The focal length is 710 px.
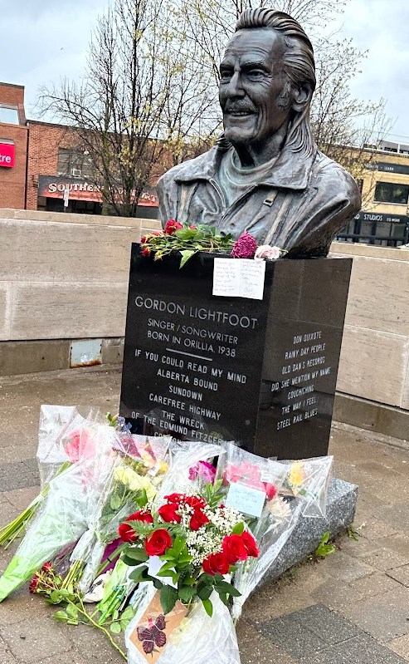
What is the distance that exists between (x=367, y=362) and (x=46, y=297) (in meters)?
3.40

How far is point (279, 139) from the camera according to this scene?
13.0 feet

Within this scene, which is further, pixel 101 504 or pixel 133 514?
pixel 101 504

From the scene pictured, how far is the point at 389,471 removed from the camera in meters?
5.54

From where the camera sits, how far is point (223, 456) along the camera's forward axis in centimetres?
334

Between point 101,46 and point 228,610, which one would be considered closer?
point 228,610

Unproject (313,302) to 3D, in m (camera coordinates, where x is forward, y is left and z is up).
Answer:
(3.86, -0.59, 0.16)

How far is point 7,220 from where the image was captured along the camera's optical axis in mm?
7059

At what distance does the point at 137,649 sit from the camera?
276 cm

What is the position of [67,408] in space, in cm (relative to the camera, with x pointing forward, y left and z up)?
(381, 74, -41)

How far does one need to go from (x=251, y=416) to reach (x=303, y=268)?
81 centimetres

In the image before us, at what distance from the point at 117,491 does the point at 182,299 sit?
1.05 m

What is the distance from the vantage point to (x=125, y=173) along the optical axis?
1738cm

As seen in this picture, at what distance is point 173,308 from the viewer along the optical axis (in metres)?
3.81

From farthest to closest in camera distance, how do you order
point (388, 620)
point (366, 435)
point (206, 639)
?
1. point (366, 435)
2. point (388, 620)
3. point (206, 639)

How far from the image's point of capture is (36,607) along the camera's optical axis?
3299 millimetres

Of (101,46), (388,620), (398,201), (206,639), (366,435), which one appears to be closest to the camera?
(206,639)

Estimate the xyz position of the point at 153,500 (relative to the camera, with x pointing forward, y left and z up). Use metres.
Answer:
(3.22, 0.23, -0.77)

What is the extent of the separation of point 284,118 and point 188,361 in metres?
1.44

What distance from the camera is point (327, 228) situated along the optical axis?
12.5 ft

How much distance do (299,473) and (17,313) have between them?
4.67 metres

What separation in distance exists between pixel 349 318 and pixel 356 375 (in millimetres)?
533

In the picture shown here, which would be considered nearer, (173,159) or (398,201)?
(173,159)
